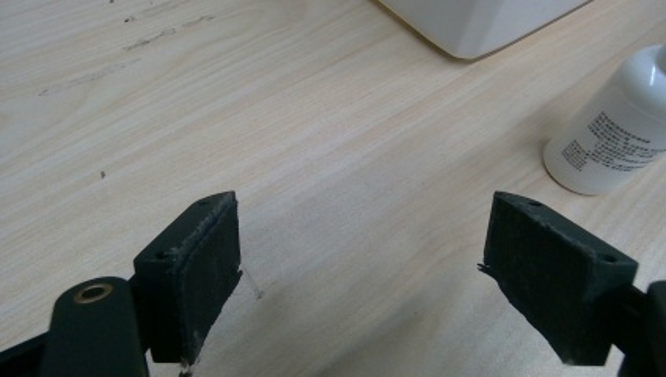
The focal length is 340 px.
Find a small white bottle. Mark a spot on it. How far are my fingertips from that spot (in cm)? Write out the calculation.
Where the fingertips would meet: pixel (364, 208), depth ≈ 11.2 cm
Small white bottle: pixel (616, 124), depth ≈ 11.4 cm
Forward = object depth − fingertip depth = 11.4 − 11.2 = 0.2 cm
Right of the fingertips ≈ 8.6 cm
Down from the fingertips ≈ -2.8 cm
Total distance = √(forward² + right² + down²) = √(0.2² + 8.6² + (-2.8)²) = 9.0 cm
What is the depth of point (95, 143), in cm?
15.2
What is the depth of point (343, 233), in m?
0.133
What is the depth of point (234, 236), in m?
0.094
